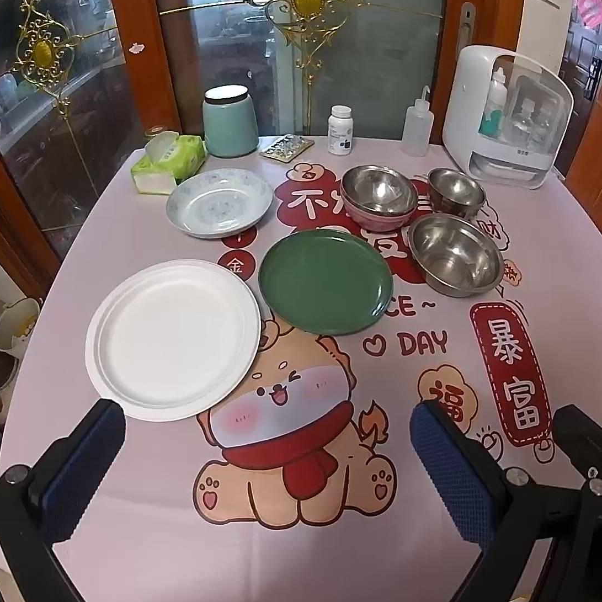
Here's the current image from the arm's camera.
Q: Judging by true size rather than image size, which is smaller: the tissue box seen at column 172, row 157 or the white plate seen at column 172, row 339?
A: tissue box
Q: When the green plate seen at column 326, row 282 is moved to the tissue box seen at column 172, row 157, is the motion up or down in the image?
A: up
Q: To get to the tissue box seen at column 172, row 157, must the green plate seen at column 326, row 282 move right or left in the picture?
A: left
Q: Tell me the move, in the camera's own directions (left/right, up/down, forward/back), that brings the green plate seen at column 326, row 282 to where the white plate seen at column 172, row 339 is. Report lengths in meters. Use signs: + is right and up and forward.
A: [-0.198, -0.074, -0.030]
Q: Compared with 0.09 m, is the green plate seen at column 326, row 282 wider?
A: yes
